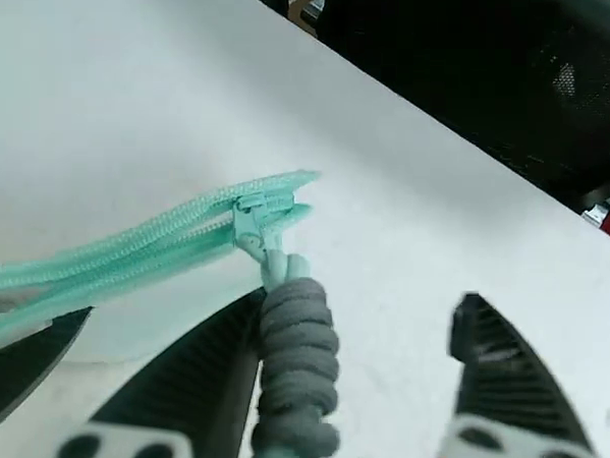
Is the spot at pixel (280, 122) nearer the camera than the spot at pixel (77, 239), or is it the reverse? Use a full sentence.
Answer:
From the camera's viewpoint, the closer of the spot at pixel (280, 122) and the spot at pixel (77, 239) is the spot at pixel (77, 239).
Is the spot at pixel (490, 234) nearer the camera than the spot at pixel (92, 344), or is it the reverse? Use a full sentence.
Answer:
From the camera's viewpoint, the closer of the spot at pixel (490, 234) and the spot at pixel (92, 344) is the spot at pixel (92, 344).
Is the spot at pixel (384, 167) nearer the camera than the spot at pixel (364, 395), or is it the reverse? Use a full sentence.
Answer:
From the camera's viewpoint, the closer of the spot at pixel (384, 167) and the spot at pixel (364, 395) is the spot at pixel (364, 395).
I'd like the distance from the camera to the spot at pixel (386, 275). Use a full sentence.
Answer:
Measured from the camera, the spot at pixel (386, 275) is 17.0in away.
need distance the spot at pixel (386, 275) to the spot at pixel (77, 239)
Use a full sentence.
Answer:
The spot at pixel (386, 275) and the spot at pixel (77, 239) sit about 10.8in from each other.
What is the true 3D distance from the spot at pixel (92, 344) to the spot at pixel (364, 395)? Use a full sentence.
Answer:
Measured in 3D, the distance from the spot at pixel (92, 344) to the spot at pixel (364, 395) is 8.5in.
